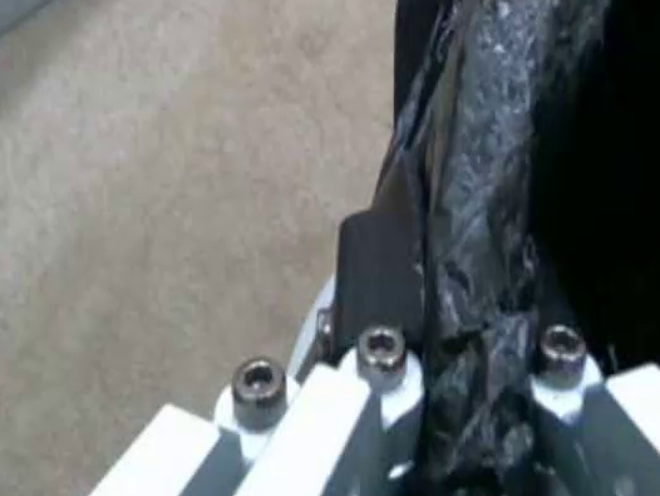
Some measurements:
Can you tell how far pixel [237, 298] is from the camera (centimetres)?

Close to 49.8 centimetres.

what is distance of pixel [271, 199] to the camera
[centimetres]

Roughly 53.8 centimetres.

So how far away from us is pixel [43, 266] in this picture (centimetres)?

Estimated at 49.5 centimetres.

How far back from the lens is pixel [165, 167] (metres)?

Pixel [165, 167] sits about 0.542 metres away.

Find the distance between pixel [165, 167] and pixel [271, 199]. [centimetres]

Roughly 9.5 centimetres in a straight line.

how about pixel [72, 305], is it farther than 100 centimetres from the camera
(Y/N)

N.

